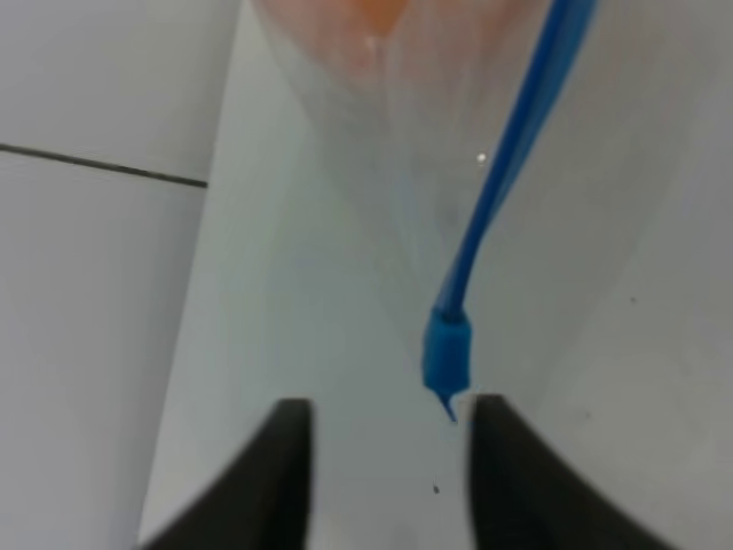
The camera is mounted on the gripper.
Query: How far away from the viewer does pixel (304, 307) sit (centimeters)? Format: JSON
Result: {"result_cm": 30}
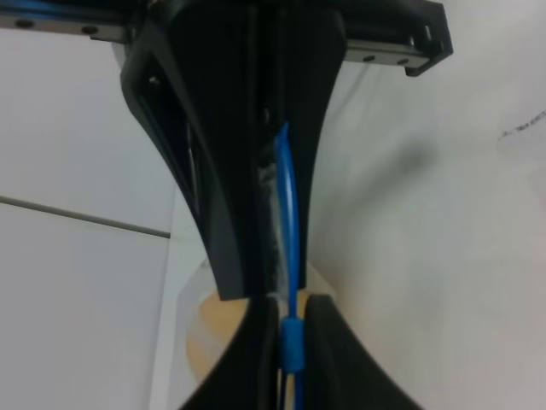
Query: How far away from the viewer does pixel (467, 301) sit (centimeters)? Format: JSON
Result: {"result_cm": 24}
